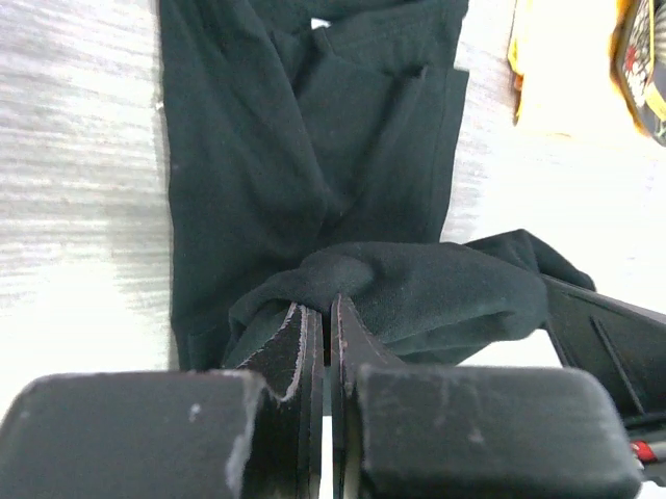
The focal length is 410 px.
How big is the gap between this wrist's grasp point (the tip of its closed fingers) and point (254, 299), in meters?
0.028

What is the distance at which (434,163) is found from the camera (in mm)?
311

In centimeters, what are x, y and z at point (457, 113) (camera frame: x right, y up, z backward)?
(9.7, 10.8, -31.9)

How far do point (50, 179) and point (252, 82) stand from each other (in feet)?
0.361

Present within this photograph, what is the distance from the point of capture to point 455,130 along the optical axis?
1.054 ft

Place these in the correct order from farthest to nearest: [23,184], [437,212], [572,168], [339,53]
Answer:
[572,168]
[437,212]
[339,53]
[23,184]

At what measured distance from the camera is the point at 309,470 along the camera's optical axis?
74 millimetres

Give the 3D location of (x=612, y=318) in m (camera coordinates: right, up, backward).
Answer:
(0.139, -0.033, -0.201)

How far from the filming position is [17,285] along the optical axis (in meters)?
0.180

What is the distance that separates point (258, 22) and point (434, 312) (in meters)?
0.176

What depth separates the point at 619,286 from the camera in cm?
58.3

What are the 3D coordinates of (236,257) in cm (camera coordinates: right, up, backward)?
(-5.6, -0.3, -23.5)

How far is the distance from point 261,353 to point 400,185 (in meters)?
0.227

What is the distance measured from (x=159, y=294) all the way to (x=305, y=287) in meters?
0.113

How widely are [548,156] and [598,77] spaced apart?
0.313 feet

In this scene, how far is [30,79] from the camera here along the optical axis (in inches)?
6.69

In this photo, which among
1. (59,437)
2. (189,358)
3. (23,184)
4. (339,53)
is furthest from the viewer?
(339,53)

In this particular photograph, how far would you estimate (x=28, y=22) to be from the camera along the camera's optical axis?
16.6cm

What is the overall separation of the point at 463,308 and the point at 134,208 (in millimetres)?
166

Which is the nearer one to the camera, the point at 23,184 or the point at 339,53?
the point at 23,184

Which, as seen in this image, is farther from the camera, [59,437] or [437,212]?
[437,212]

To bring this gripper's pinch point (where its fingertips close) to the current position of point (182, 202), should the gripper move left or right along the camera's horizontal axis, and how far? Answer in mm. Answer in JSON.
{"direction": "left", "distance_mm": 76}

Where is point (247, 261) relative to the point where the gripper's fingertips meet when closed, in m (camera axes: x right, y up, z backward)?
(-0.047, 0.013, -0.090)

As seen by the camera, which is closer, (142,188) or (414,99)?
(142,188)

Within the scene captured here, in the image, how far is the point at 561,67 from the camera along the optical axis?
371mm

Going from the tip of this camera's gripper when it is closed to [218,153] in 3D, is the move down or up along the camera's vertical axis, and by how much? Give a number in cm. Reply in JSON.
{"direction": "up", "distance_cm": 7.1}

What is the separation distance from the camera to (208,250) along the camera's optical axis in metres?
0.226
